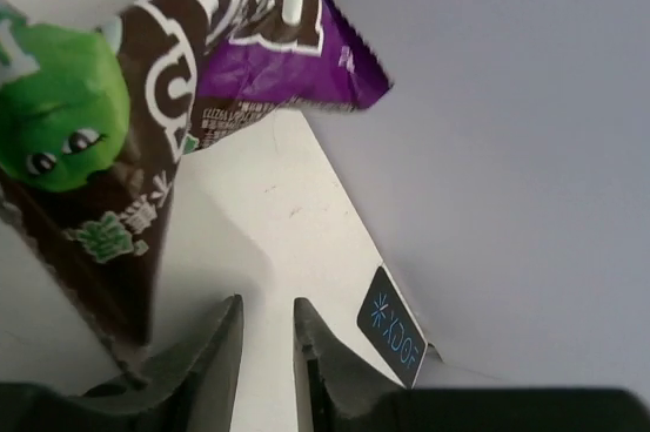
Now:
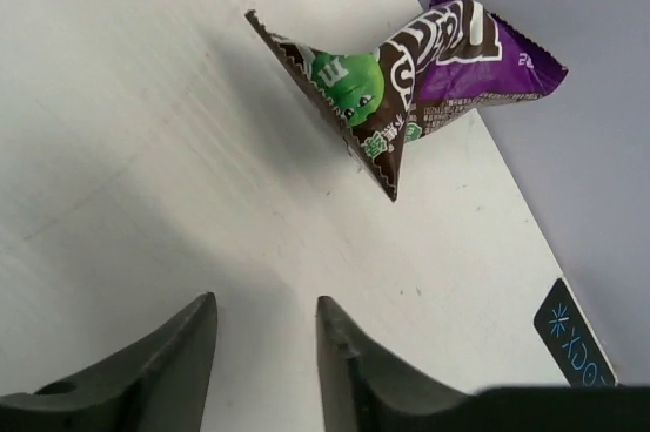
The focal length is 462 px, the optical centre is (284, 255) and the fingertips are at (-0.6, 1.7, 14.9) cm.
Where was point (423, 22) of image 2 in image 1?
out of view
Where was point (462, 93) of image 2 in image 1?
[263, 94]
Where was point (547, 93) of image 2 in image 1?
[364, 106]
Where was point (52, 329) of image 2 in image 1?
out of view
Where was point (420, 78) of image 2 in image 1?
[202, 64]
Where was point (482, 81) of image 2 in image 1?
[292, 83]
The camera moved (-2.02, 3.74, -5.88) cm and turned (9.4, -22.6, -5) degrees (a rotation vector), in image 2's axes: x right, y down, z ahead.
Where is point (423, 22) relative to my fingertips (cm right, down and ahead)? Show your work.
Match in image 1: out of view, so can't triangulate
Depth ≈ 13.5 cm
Right of the camera = (x - centre x) · depth / focal length = (423 - 284) · 13.5 / 462 = 4.1 cm
Down from the camera = (y - centre y) · depth / focal length = (22 - 255) · 13.5 / 462 = -6.8 cm
Offset = (right, down, depth) - fingertips = (4.1, -6.8, 13.5) - (-0.6, 1.7, 14.9) = (4.7, -8.5, -1.4) cm
Would closing now pinch that exact spot? no
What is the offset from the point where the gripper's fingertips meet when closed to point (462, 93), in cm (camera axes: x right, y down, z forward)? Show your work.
Match in image 1: (263, 94)
Lens distortion: small
Without the rotation = (263, 94) rotated by (-9.4, 22.6, 5) degrees = (461, 175)
Shift in y = 175 - 93 = 82 px
Pixels from centre = 175 - 255 = -80 px
Depth = (focal length · move down - pixels from centre · move ahead) / shift = (462 · 3.74 - (-80) · (-5.88)) / 82 = (1727.88 - 470.4) / 82 = 1257.48 / 82 = 15.3 cm
Right of the camera = (x - centre x) · depth / focal length = (462 - 284) · 15.3 / 462 = 5.9 cm
Down from the camera = (y - centre y) · depth / focal length = (93 - 255) · 15.3 / 462 = -5.4 cm
Offset = (right, down, depth) - fingertips = (5.9, -5.4, 15.3) - (-0.6, 1.7, 14.9) = (6.5, -7.1, 0.4) cm
Would closing now pinch that exact spot? no
